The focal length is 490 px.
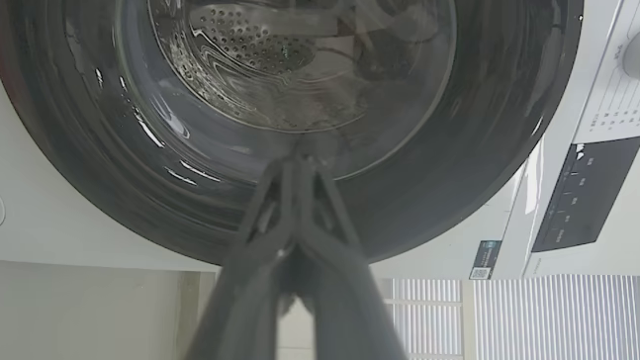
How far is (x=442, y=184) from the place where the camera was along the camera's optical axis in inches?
19.19

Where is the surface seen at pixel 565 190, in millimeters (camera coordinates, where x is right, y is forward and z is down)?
(267, 545, 11)

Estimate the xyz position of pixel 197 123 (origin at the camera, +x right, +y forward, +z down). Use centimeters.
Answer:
(-13.5, 52.6, -6.2)

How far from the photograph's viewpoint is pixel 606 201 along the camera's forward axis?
22.19 inches

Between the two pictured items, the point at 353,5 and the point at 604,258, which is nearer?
the point at 353,5

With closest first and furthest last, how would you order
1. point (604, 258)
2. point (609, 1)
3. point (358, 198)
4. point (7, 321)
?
point (609, 1) < point (358, 198) < point (604, 258) < point (7, 321)

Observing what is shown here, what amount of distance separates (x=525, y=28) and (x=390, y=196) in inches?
8.04

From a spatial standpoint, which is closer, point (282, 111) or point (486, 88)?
point (486, 88)

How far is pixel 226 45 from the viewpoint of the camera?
0.49m

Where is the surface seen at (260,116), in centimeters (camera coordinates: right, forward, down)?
(-6.8, 54.0, -7.1)

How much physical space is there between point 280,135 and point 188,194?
0.12 metres

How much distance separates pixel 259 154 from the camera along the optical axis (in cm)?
54.6

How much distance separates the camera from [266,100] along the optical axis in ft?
1.73

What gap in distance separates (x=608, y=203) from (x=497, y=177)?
190 mm

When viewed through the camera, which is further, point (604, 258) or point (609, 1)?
point (604, 258)

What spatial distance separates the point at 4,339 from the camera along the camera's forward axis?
80.2 centimetres

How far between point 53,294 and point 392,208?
0.77 metres

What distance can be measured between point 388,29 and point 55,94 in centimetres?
31.3

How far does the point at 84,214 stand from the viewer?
1.866 feet

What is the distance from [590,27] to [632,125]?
0.455 feet

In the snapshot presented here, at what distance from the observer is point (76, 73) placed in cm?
42.3

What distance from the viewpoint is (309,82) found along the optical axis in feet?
1.67

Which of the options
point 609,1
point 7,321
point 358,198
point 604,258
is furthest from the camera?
point 7,321
